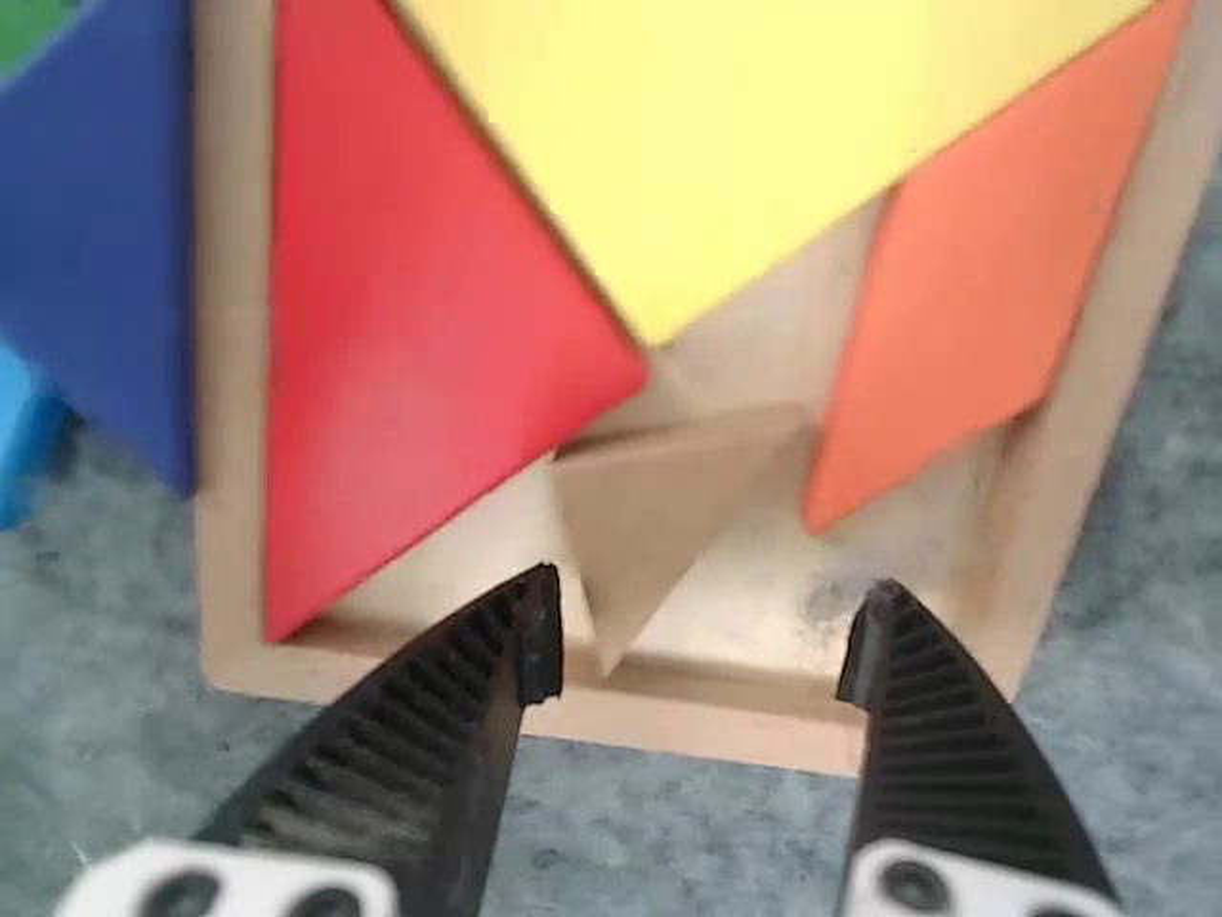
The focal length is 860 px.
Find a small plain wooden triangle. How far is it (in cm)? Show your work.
Pixel: (659, 505)
Edge pixels: (587, 434), (708, 549)
Apparent size = √((708 − 587)² + (549 − 434)²) = 167 px
Actual size ≈ 2.5 cm
Distance = focal length × actual size / apparent size = 860 × 2.5 / 167 = 12.9 cm
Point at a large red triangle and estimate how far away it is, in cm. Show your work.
Pixel: (422, 325)
Edge pixels: (272, 320), (617, 320)
Apparent size = 617 − 272 = 345 px
Actual size ≈ 5.0 cm
Distance = focal length × actual size / apparent size = 860 × 5.0 / 345 = 12.5 cm
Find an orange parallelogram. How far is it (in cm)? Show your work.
Pixel: (974, 308)
Edge pixels: (882, 222), (1084, 296)
Apparent size = √((1084 − 882)² + (296 − 222)²) = 215 px
Actual size ≈ 2.8 cm
Distance = focal length × actual size / apparent size = 860 × 2.8 / 215 = 11.2 cm
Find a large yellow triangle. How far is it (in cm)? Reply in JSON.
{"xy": [764, 134], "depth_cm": 11.2}
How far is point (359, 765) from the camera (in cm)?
8.8
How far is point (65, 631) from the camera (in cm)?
15.2
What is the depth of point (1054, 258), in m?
0.113
